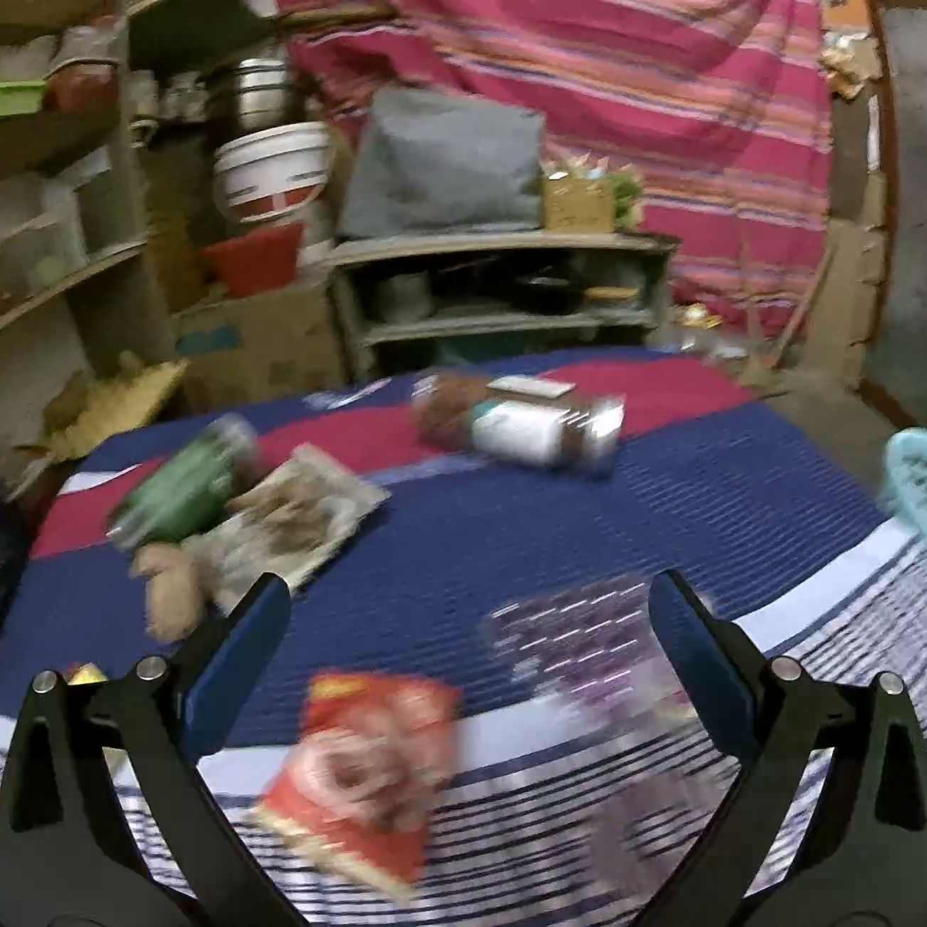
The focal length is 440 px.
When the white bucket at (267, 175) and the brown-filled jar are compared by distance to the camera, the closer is the brown-filled jar.
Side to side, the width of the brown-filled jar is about 60 mm.
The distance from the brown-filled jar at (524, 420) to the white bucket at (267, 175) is 969 mm.
